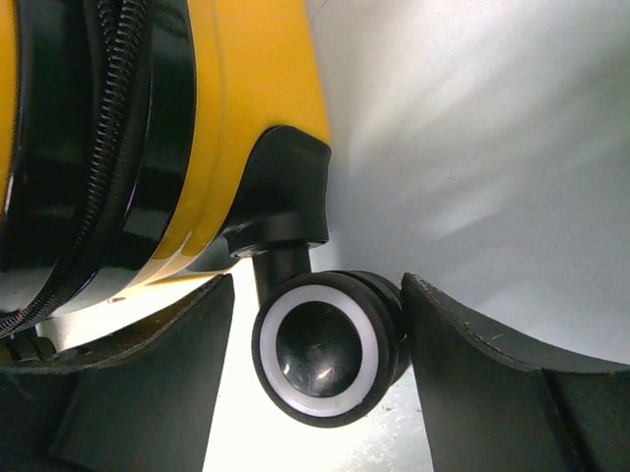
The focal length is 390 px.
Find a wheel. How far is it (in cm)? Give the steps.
Location: (319, 349)
Edge pixels: (309, 274), (346, 424)
Apparent span = √((346 - 309)² + (424 - 274)²) = 154 px
Real span ≈ 5.1 cm
Distance = focal length × real span / apparent span = 390 × 5.1 / 154 = 12.9 cm
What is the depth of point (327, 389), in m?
0.129
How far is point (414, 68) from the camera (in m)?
0.168
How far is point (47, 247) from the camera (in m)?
0.091
